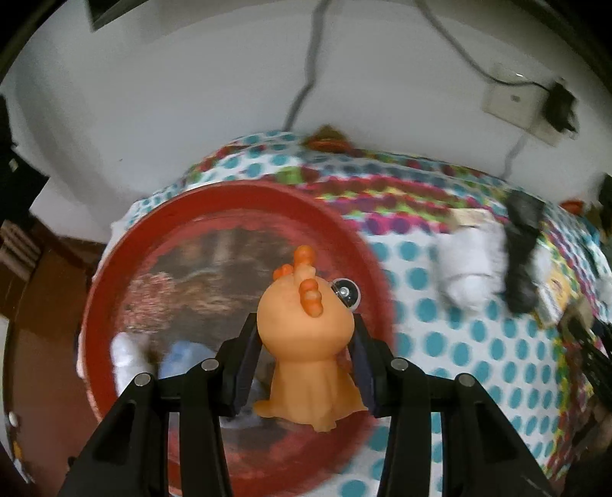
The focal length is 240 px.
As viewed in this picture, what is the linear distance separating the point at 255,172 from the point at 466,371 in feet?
1.083

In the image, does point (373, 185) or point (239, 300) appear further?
point (373, 185)

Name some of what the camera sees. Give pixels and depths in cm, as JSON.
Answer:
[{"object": "orange toy", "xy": [306, 337], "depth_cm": 8.9}, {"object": "red tray", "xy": [338, 237], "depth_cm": 22.5}]

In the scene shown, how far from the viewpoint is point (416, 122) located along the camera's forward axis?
27.3 centimetres

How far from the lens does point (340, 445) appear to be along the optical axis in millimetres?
131

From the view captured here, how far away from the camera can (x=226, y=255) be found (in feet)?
0.817

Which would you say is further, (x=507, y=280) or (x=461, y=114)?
(x=461, y=114)

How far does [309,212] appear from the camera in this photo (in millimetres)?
239

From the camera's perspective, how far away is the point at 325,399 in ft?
0.274

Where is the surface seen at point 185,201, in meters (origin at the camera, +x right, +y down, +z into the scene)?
(-0.146, -0.072, 0.257)

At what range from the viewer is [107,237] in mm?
850

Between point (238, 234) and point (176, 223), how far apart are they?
0.092 m

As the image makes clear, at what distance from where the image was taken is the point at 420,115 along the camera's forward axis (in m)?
0.261

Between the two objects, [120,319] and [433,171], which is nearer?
[120,319]

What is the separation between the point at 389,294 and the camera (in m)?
0.177

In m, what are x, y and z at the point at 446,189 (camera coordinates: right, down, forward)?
(0.204, -0.101, 0.283)

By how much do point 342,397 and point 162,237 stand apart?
283 mm

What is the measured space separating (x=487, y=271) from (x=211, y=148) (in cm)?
46.1
